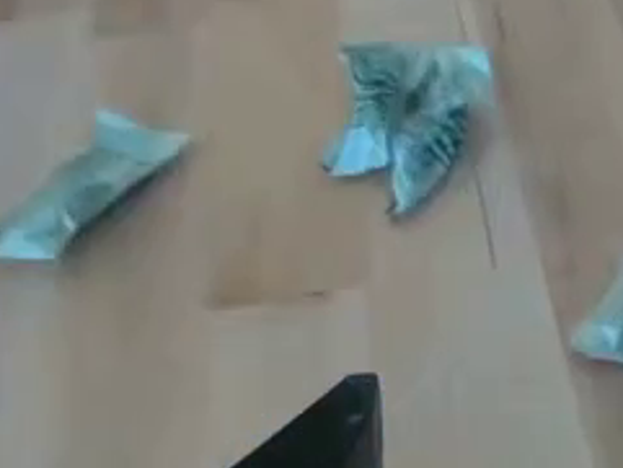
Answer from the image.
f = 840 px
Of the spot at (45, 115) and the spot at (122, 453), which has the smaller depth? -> the spot at (122, 453)
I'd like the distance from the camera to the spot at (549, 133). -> approx. 23.9 centimetres
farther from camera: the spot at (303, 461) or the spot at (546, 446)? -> the spot at (546, 446)
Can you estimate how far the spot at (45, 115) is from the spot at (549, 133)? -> approx. 16.3 centimetres
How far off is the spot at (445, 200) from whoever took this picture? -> approx. 23.3 centimetres
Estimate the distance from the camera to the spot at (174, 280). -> approx. 23.6 centimetres
